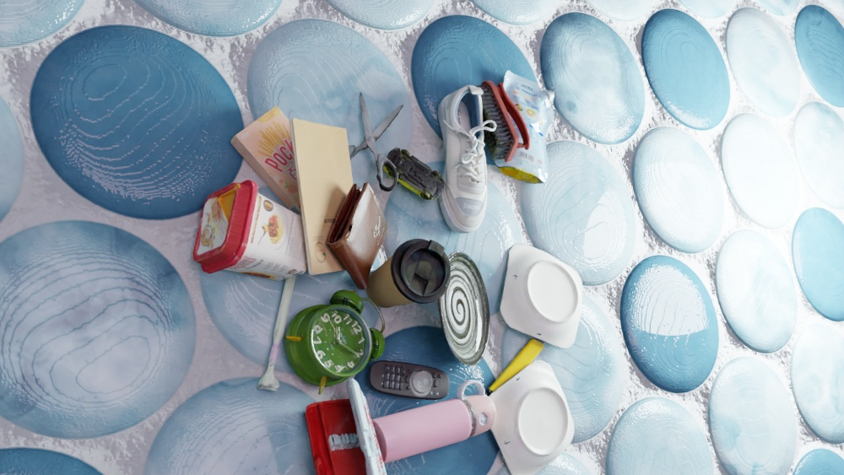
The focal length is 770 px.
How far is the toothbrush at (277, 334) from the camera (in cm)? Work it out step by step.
Edges: (285, 279), (268, 391)
Real size parallel to the image plane: about 15.7 cm
Apparent size = sqrt((285 - 268)^2 + (391 - 279)^2) = 113 px
Depth = focal length * real size / apparent size = 770 * 15.7 / 113 = 107.0 cm
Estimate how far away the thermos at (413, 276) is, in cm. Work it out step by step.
Edges: (369, 276), (450, 275)
Real size parallel to the image plane: about 11.7 cm
Apparent size = sqrt((450 - 369)^2 + (276 - 275)^2) = 81 px
Depth = focal length * real size / apparent size = 770 * 11.7 / 81 = 111.2 cm
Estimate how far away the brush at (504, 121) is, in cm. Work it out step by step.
Edges: (501, 83), (508, 161)
Real size parallel to the image plane: about 13.3 cm
Apparent size = sqrt((508 - 501)^2 + (161 - 83)^2) = 78 px
Depth = focal length * real size / apparent size = 770 * 13.3 / 78 = 131.3 cm
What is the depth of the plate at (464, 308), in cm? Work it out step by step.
Edges: (459, 251), (467, 365)
Real size parallel to the image plane: about 17.6 cm
Apparent size = sqrt((467 - 459)^2 + (365 - 251)^2) = 114 px
Depth = focal length * real size / apparent size = 770 * 17.6 / 114 = 118.9 cm
